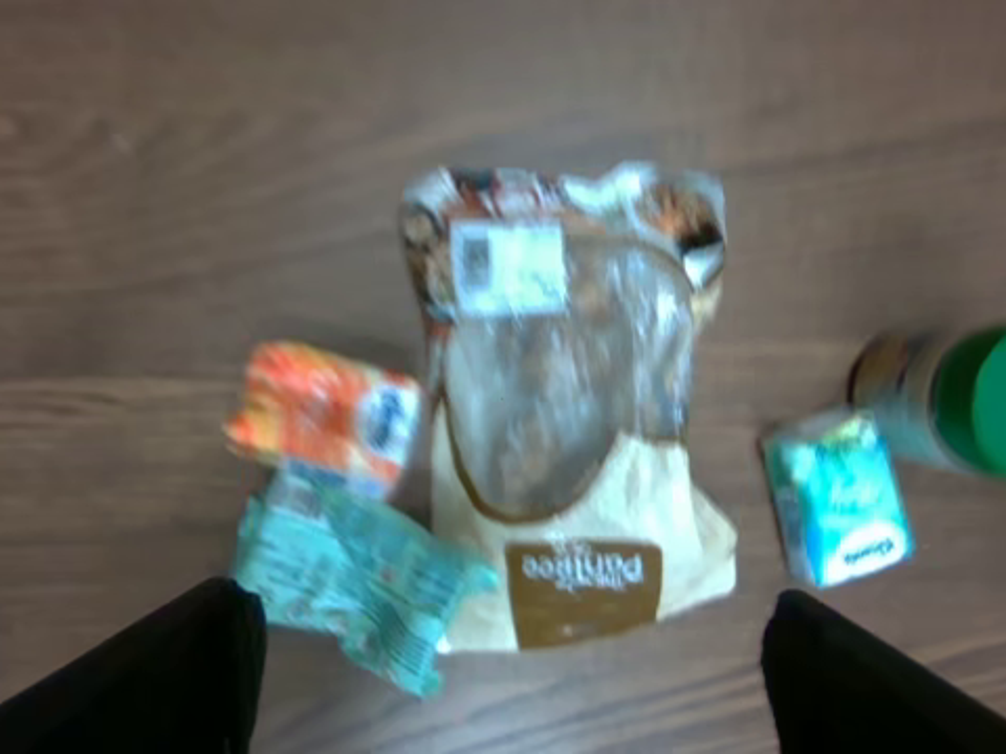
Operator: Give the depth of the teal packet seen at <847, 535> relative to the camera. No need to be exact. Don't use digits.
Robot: three hundred twenty-two millimetres
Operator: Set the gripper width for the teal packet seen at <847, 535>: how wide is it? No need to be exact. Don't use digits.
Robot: fifty-six millimetres
